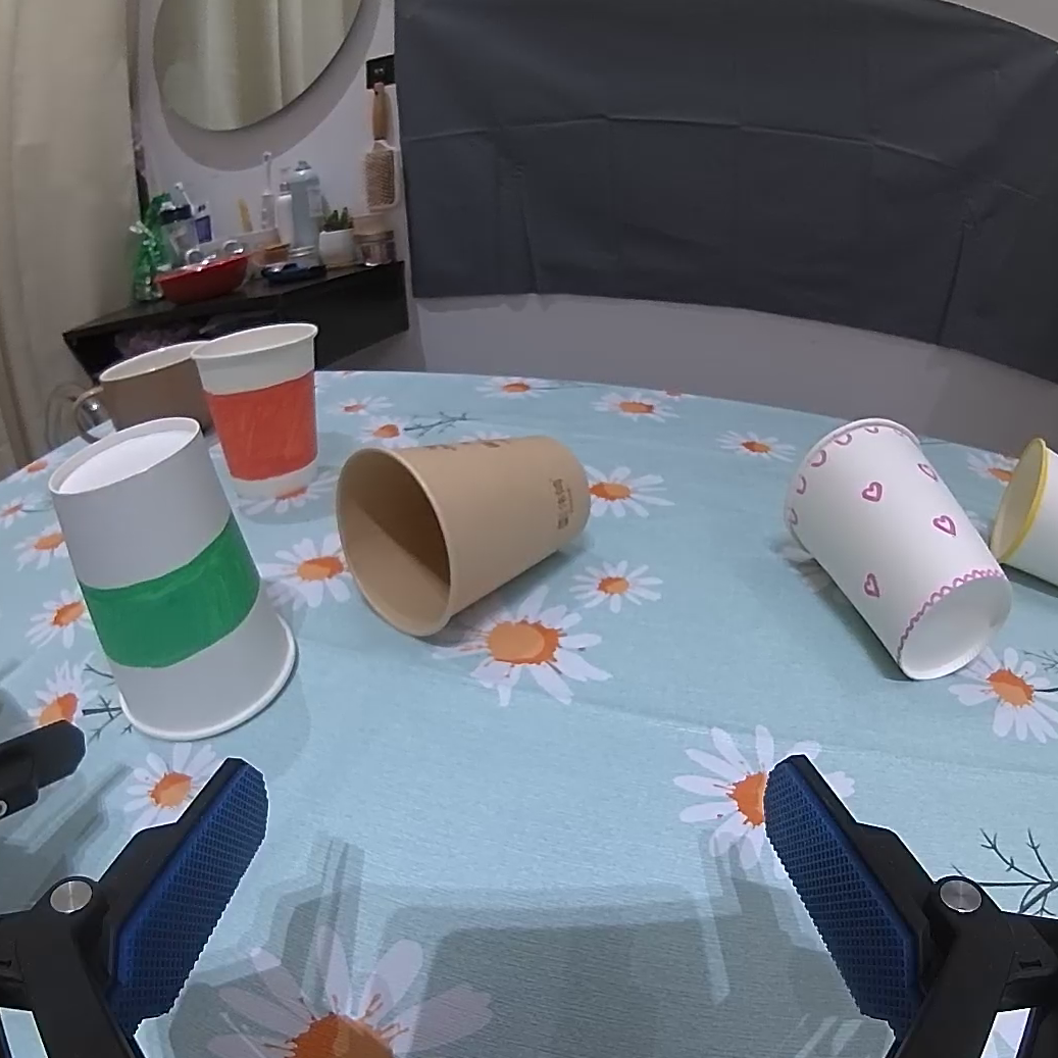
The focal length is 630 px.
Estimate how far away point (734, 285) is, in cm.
84.9
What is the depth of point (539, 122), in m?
0.81
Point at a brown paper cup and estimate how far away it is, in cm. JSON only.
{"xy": [469, 529], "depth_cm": 20.8}
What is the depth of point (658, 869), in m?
0.15
